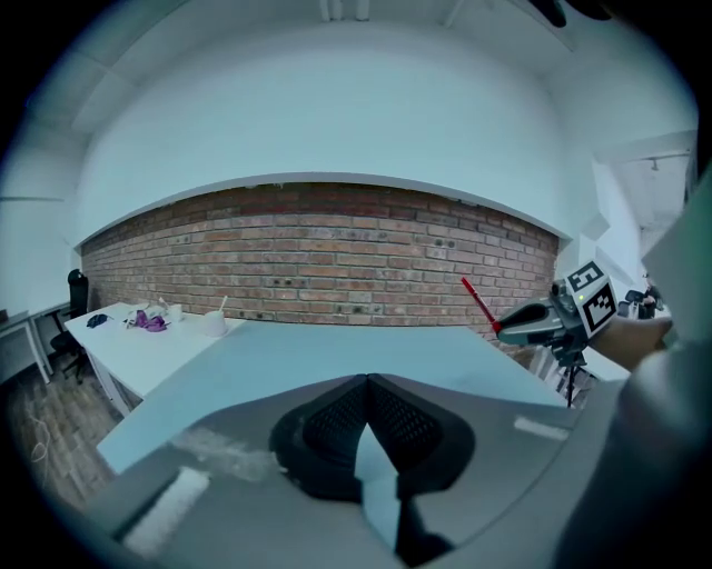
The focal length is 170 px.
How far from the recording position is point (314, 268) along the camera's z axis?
702 mm

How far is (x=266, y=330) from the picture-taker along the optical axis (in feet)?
2.10

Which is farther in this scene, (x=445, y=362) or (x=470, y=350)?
(x=470, y=350)

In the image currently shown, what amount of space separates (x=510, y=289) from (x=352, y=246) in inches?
35.12

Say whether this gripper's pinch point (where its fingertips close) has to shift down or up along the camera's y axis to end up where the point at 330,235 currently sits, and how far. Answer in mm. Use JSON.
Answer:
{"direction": "up", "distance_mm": 276}

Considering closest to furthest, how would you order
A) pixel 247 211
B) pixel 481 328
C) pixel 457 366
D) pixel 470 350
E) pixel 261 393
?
pixel 261 393
pixel 457 366
pixel 470 350
pixel 247 211
pixel 481 328

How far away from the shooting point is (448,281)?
729 millimetres

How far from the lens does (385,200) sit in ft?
2.14

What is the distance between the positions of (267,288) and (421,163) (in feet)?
2.65

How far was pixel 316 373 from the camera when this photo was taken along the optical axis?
1.422 ft

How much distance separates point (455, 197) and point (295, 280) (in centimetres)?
75.8

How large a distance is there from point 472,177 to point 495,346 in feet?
3.02

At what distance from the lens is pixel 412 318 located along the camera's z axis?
2.497ft

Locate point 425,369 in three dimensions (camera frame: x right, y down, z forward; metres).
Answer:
(0.210, 0.252, 0.467)

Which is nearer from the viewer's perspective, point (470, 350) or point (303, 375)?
point (303, 375)

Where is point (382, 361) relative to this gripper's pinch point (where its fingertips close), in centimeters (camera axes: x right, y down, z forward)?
(7.1, 18.1, 39.5)

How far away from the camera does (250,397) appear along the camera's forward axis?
1.035 ft

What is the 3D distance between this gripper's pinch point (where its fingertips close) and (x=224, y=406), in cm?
40.6

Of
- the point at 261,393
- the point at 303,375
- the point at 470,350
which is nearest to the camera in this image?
the point at 261,393

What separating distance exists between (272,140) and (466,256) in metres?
0.95

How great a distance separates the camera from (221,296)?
696mm

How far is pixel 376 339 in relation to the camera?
0.64 meters

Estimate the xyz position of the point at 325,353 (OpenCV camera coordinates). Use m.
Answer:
(-0.106, 0.219, 0.529)

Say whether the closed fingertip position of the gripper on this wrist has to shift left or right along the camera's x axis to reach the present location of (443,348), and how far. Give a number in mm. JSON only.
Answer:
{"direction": "right", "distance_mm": 320}

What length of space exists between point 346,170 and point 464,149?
48.7 centimetres

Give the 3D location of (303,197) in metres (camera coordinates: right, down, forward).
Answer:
(-0.228, -0.383, 0.637)

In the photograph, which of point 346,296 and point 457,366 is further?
point 346,296
